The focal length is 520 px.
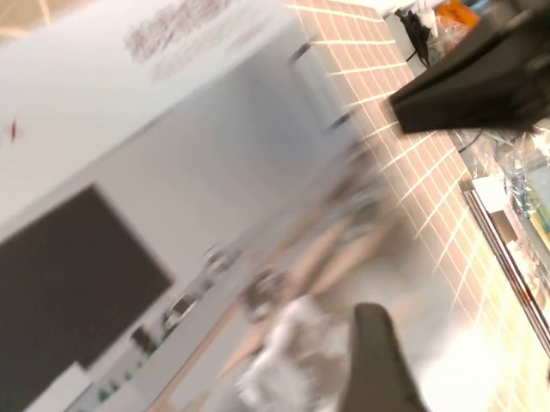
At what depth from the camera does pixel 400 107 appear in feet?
0.864

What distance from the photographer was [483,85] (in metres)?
0.237

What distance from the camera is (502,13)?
23.8 cm

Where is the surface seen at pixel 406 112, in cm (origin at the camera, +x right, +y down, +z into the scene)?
(6.8, -5.1, 26.4)

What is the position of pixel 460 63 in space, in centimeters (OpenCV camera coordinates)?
(8.9, -7.1, 24.7)

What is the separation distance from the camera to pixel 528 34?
0.739 feet

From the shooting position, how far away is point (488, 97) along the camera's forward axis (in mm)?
241

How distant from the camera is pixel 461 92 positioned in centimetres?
24.4

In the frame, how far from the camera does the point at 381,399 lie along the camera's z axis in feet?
0.244

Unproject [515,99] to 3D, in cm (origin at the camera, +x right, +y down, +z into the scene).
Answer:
(11.1, -5.2, 23.9)

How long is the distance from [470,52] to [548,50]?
0.034m

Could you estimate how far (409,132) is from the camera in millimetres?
273

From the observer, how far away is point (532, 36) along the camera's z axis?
0.224 metres
